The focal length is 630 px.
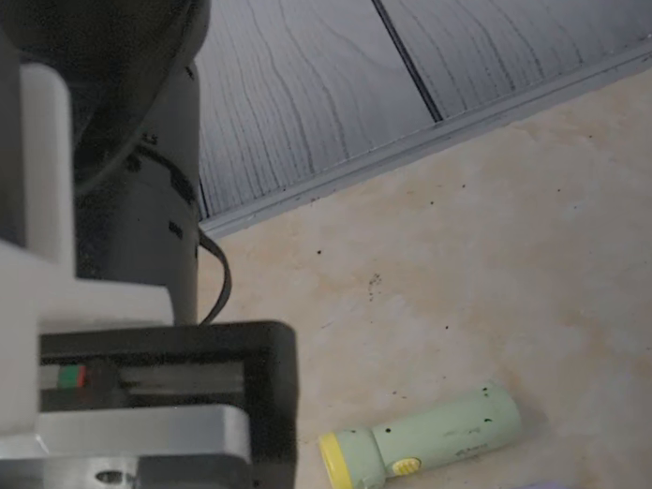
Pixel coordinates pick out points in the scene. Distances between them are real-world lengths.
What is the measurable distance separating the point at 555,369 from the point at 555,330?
3.0cm

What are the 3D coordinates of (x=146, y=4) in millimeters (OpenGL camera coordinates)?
(-36, 45, -134)

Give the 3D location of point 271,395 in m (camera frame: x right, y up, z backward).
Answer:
(-0.010, -0.027, -0.122)

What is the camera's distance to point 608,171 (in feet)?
1.965

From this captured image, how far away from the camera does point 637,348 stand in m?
0.500

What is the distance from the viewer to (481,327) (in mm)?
528

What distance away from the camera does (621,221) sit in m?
0.568

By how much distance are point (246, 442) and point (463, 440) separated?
0.358 meters

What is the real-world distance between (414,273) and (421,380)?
9.4 cm

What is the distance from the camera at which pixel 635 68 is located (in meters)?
0.668

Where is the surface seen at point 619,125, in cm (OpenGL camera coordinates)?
(20.8, 7.5, -62.5)

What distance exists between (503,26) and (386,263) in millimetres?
227

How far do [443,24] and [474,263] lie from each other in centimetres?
21.1

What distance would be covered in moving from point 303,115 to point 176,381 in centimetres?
57.9

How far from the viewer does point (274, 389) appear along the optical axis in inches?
4.81

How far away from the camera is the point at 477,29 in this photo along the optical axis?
674mm

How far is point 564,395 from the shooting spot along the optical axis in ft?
1.594

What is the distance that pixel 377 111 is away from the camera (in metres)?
0.699
